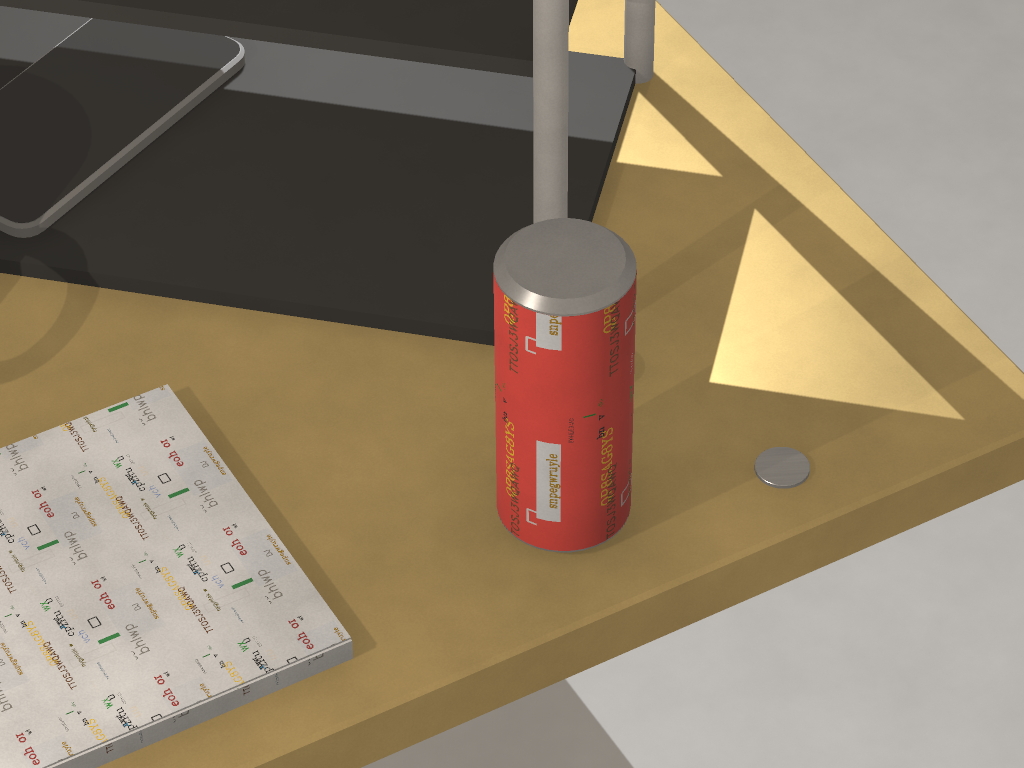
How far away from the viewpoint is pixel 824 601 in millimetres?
2251

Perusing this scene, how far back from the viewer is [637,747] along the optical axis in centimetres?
216.1

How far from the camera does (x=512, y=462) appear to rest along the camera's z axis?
1300 mm

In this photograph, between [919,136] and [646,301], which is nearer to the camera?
[646,301]

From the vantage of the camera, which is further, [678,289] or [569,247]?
[678,289]

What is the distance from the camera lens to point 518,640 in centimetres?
129.4

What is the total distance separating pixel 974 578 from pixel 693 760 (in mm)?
249

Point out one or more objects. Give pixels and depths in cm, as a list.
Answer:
- can (564, 383): 125.8 cm

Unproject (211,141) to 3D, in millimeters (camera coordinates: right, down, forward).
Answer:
(-133, -107, 1498)

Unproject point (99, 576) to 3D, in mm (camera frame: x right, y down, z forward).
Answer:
(-159, 74, 1304)

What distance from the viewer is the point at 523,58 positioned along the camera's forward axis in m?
1.306

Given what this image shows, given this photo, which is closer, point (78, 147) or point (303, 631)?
point (303, 631)

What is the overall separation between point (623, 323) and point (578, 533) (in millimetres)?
103

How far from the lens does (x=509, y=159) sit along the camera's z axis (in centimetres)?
148.8

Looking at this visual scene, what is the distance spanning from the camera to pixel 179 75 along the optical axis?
1.519 meters

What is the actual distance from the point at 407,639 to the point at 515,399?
0.337 ft

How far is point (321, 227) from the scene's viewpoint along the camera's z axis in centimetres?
145.6

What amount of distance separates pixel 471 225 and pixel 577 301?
228 millimetres
